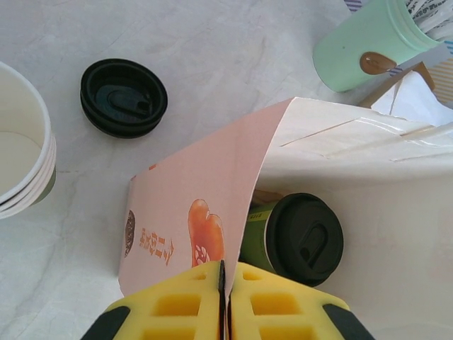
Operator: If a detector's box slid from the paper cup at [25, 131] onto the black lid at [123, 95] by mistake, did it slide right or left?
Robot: Right.
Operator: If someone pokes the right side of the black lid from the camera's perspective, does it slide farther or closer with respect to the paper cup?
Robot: Closer.
